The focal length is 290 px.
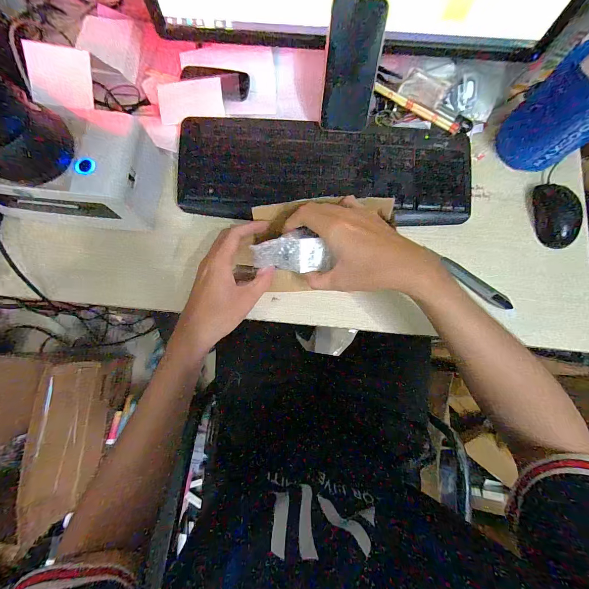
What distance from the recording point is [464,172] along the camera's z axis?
17.81 inches

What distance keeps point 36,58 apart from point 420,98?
52.1 cm

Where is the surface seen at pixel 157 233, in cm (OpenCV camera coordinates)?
(-20.6, -9.3, 43.6)

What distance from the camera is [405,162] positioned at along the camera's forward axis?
1.480 feet

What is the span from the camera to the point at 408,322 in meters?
0.414

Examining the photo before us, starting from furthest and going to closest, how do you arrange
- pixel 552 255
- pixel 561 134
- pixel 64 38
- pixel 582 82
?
pixel 64 38, pixel 552 255, pixel 561 134, pixel 582 82

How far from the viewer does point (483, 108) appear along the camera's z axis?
0.473 meters

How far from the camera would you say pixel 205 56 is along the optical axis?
462mm

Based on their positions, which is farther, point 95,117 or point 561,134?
point 561,134

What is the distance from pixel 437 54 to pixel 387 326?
43.3 centimetres

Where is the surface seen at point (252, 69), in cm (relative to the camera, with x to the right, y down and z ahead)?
(-6.7, -35.9, 46.1)

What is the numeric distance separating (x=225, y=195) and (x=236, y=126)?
0.341 ft

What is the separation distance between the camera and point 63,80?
0.372 metres

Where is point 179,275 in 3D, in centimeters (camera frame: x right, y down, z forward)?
(-17.6, -3.0, 44.0)

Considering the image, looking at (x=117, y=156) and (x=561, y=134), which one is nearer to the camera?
(x=117, y=156)

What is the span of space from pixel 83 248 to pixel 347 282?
0.385 meters

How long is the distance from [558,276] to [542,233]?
0.072 metres

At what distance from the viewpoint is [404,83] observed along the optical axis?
0.441m

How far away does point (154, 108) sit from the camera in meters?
0.456

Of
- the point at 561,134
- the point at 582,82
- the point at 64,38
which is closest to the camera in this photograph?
the point at 582,82

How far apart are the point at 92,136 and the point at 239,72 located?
9.95 inches

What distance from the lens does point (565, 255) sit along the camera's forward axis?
45.1cm

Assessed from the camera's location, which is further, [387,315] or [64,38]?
[64,38]
